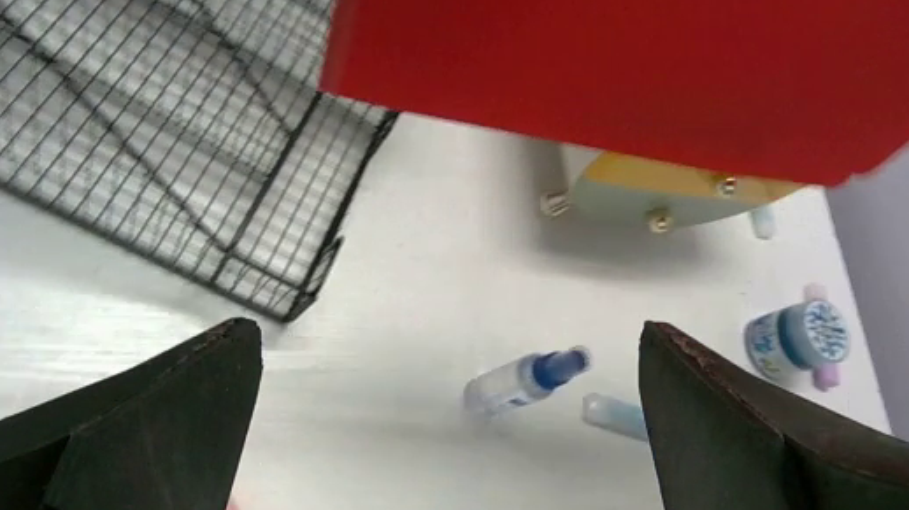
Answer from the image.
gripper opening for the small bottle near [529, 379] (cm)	3
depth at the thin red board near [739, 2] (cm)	23
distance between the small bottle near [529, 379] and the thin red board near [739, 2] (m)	0.28
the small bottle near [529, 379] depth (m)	0.45
